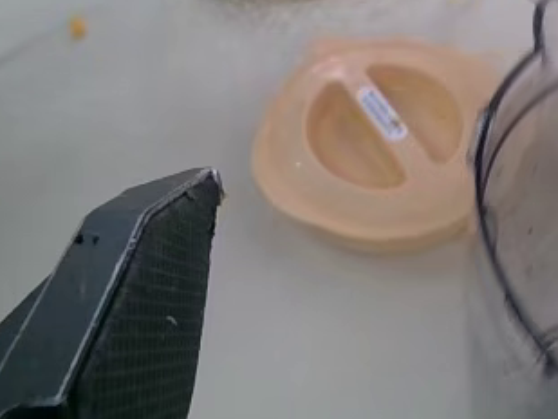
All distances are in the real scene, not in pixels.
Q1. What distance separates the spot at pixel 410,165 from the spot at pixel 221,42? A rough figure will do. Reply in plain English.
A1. Straight line: 15 centimeters.

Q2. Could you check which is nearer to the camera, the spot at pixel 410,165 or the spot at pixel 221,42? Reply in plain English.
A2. The spot at pixel 410,165.

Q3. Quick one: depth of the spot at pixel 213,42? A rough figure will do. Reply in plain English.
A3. Depth: 42 centimeters.

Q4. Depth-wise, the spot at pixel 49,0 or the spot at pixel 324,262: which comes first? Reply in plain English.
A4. The spot at pixel 324,262 is closer to the camera.

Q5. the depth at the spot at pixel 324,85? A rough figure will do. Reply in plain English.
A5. 37 centimeters.

